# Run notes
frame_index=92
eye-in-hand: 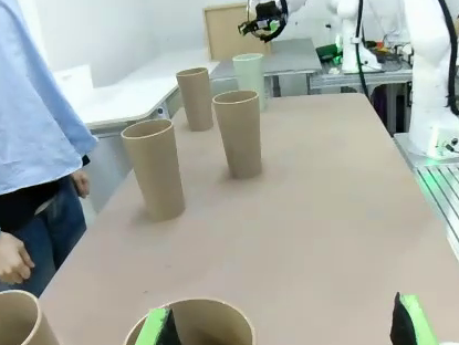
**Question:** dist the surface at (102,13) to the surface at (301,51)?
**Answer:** ~1.41 m

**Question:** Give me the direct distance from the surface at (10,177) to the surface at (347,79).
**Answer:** ~1.92 m

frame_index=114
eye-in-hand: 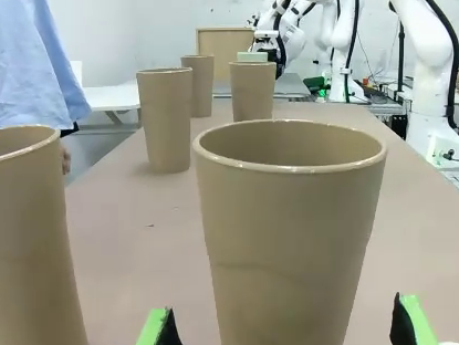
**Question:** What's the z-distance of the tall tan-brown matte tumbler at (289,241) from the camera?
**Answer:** ~0.15 m

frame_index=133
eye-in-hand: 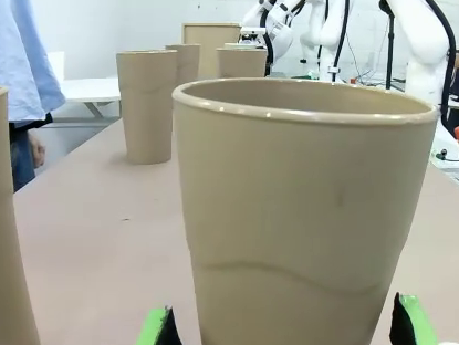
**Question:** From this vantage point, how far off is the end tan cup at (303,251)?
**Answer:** ~0.10 m

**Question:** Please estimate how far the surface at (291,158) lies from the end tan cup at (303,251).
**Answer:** ~0.03 m

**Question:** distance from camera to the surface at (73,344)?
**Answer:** ~0.23 m

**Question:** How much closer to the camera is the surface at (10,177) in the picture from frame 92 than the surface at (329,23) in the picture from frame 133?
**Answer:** 1.44 m

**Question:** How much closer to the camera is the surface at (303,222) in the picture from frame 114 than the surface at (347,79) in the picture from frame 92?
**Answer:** 2.05 m

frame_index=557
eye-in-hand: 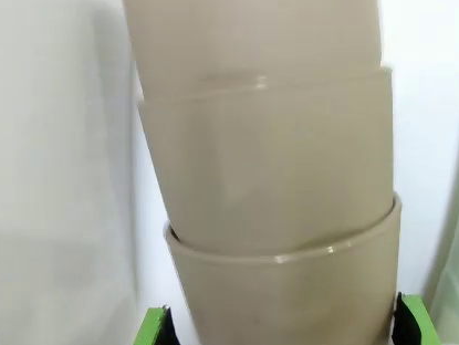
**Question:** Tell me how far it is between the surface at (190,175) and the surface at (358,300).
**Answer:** ~0.06 m

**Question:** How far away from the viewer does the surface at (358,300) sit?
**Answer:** ~0.11 m

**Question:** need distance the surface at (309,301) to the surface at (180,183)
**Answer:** ~0.05 m

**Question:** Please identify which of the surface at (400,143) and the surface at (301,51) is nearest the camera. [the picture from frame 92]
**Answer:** the surface at (400,143)

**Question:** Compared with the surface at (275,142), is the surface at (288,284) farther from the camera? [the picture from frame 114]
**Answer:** no

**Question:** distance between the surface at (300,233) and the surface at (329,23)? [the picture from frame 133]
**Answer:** ~2.34 m

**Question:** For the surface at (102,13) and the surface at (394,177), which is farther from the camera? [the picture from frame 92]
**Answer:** the surface at (102,13)

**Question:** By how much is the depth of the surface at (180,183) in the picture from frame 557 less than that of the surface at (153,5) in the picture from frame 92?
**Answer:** 3.42 m

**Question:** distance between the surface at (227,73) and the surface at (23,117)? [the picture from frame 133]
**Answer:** ~0.40 m

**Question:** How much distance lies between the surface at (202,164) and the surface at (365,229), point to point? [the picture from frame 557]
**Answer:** ~0.05 m

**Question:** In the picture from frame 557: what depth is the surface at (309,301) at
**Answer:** ~0.10 m

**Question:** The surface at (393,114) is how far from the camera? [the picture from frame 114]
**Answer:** ~2.17 m

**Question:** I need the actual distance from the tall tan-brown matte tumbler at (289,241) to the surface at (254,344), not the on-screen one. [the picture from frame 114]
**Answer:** ~0.06 m

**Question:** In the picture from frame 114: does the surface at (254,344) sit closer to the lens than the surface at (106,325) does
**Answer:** yes

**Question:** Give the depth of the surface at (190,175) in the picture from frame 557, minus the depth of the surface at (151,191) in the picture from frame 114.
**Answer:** -0.45 m

